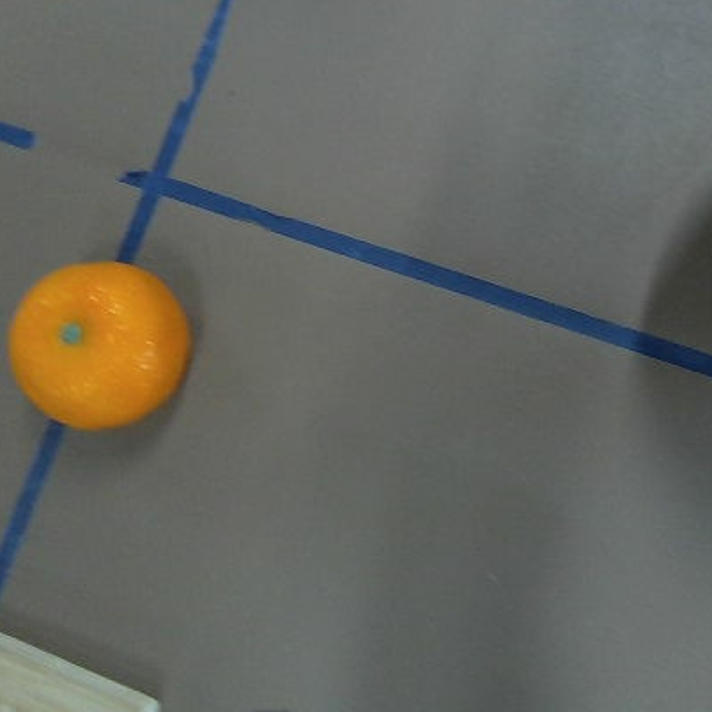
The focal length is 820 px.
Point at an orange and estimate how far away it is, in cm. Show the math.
Position in the image: (98, 332)
Edge pixels: (100, 263), (100, 427)
Size in pixels = 427 - 263 = 164 px
Physical size ≈ 7.5 cm
Depth = focal length × physical size / size in pixels = 820 × 7.5 / 164 = 37.5 cm
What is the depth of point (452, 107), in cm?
41.6
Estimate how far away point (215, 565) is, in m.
0.389
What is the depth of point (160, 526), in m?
0.394
